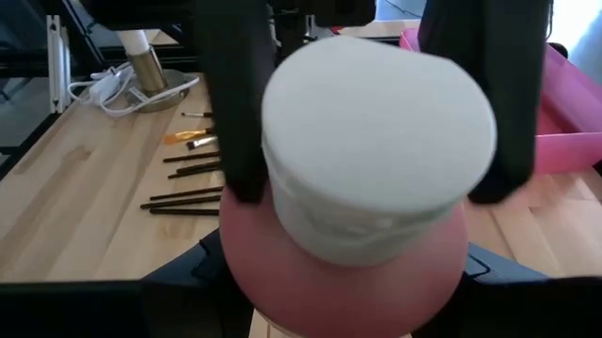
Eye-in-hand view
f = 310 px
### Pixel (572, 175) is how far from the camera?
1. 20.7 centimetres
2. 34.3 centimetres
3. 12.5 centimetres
2.

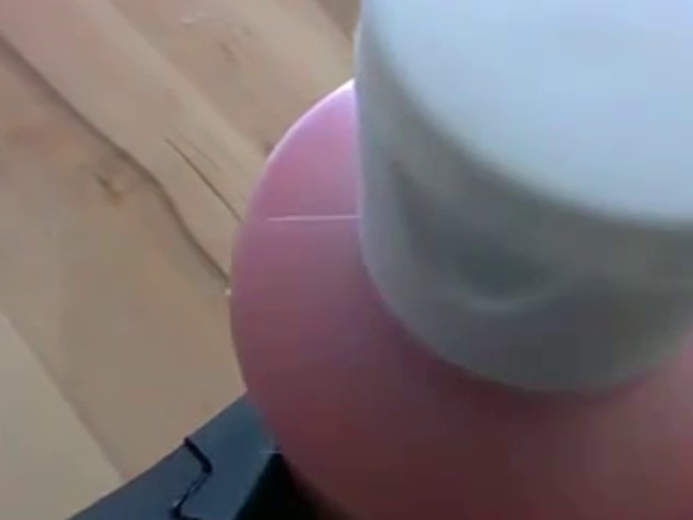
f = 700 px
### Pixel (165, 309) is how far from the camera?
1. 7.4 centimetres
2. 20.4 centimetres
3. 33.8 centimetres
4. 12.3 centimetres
2.

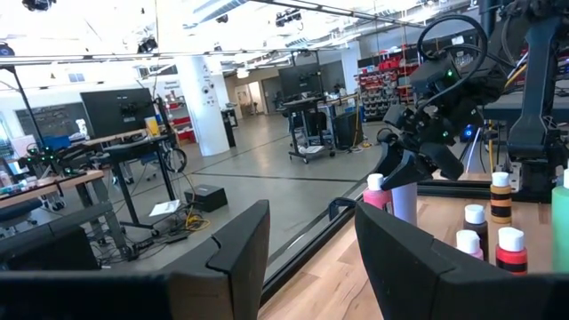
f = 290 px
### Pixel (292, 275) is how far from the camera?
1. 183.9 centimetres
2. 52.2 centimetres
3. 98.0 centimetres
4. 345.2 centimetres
2.

